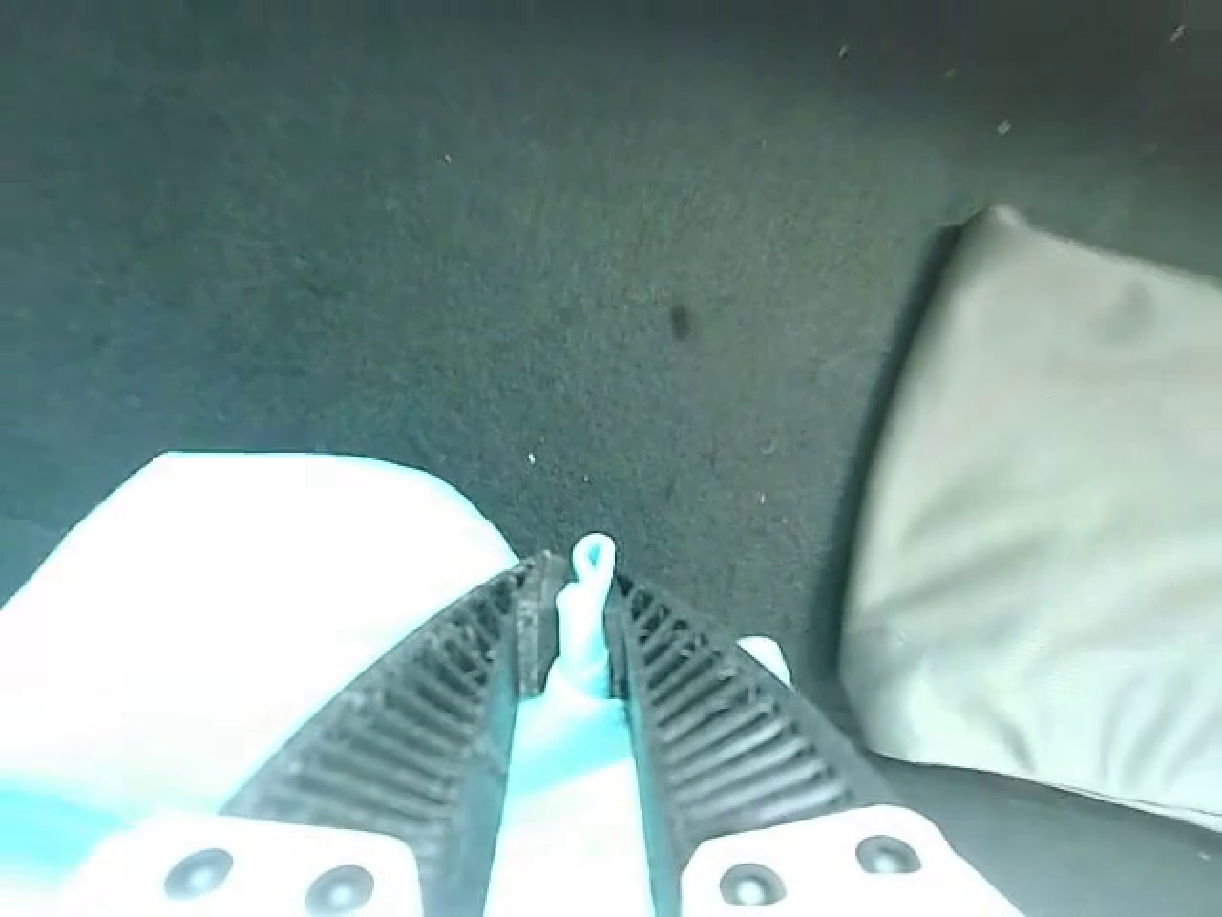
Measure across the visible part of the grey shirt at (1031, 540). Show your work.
Actual span ≈ 16.0 cm
Opposite edges: (1031, 228), (1031, 778)
Apparent span = 778 − 228 = 550 px
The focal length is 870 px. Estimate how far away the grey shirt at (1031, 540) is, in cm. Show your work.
Depth = focal length × actual span ÷ apparent span = 870 × 16.0 ÷ 550 = 25.3 cm
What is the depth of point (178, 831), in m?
0.08
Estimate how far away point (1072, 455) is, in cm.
26.0
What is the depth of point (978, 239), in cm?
26.4
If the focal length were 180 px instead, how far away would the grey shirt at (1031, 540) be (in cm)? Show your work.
Depth = focal length × actual span ÷ apparent span = 180 × 16.0 ÷ 550 = 5.2 cm
